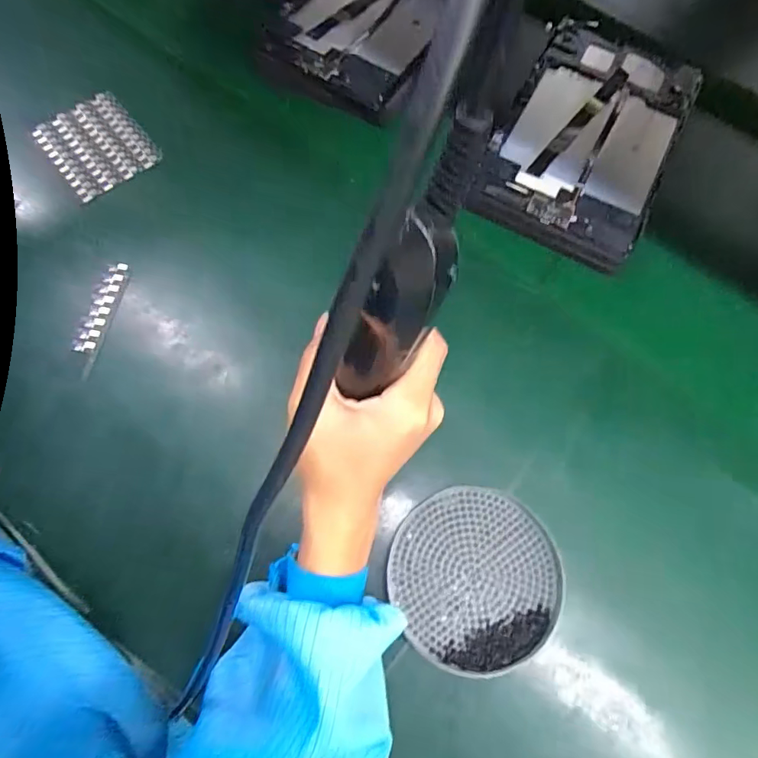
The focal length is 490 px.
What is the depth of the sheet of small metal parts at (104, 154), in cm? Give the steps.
Edges: (69, 108), (127, 181)
Actual size ≈ 8.3 cm
Apparent size = √((127 - 69)² + (181 - 108)²) = 93 px
Depth = focal length · actual size / apparent size = 490 · 8.3 / 93 = 43.7 cm
